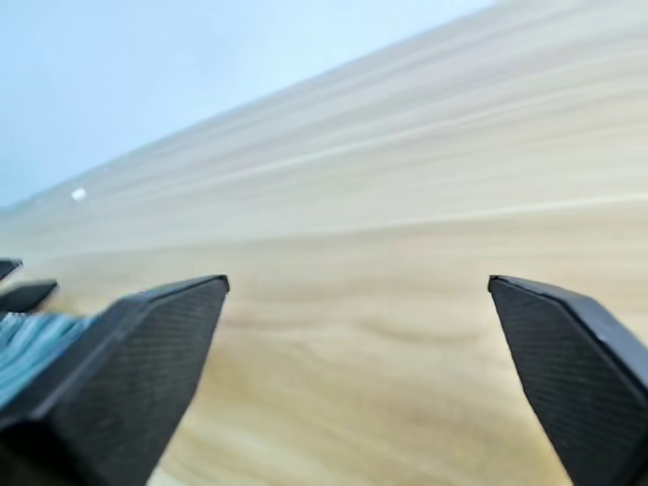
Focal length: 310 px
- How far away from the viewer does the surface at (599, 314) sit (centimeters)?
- About 6.2 centimeters from the camera.
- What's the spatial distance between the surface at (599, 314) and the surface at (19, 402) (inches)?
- About 4.1 inches, straight-line.
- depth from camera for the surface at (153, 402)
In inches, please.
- Its depth is about 2.6 inches.
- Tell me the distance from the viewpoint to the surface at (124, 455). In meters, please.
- About 0.058 meters from the camera.
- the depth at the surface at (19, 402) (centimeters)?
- 4.5 centimeters or so.
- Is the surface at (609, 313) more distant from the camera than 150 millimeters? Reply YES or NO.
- NO
